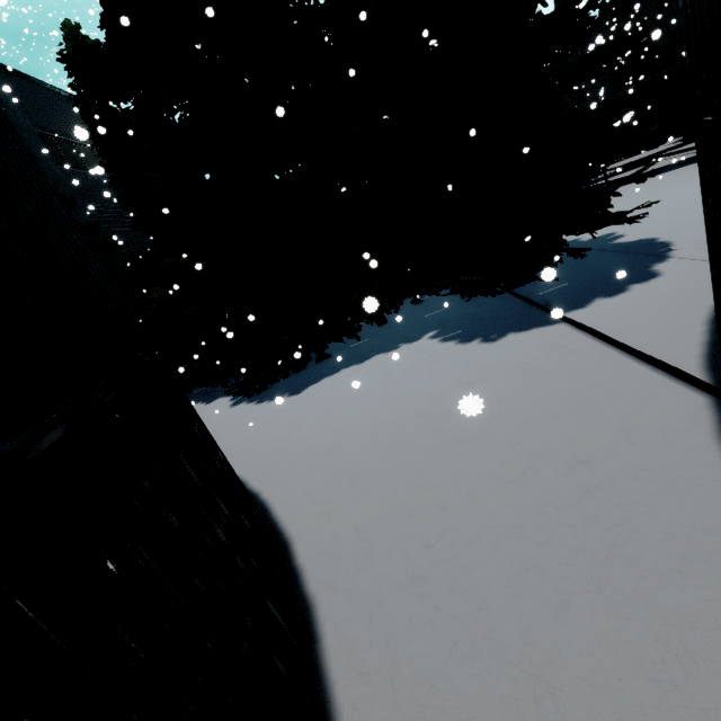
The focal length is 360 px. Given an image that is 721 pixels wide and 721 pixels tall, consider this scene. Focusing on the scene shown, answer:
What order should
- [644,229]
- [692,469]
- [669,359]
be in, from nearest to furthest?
1. [692,469]
2. [669,359]
3. [644,229]

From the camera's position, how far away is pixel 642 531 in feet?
9.43

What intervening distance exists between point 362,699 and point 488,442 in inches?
116

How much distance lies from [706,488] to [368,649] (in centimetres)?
308

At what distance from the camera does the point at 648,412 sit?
3963mm

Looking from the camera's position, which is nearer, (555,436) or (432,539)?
(432,539)

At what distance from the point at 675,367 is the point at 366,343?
7.82 m

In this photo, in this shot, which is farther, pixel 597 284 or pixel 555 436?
pixel 597 284

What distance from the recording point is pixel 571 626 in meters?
2.50

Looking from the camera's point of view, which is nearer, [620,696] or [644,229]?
[620,696]

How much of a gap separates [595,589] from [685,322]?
4.21m

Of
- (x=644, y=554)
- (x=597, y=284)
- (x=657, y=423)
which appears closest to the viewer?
(x=644, y=554)

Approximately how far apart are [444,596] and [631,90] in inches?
793

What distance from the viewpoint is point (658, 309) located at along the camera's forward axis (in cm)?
558

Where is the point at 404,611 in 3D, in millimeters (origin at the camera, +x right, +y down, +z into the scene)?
(381, 2144, 3084)

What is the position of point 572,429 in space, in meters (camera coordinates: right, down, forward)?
(2.48, 0.81, 4.21)

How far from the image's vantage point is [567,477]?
3.64 m

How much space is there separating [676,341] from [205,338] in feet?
41.4

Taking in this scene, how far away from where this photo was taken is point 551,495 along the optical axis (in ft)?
11.6

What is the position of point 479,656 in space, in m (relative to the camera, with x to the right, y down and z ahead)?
(0.85, 2.11, 2.57)

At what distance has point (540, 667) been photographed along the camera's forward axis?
2377 millimetres

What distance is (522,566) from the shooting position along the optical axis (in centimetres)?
302

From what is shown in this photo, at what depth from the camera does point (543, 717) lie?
2.16 meters
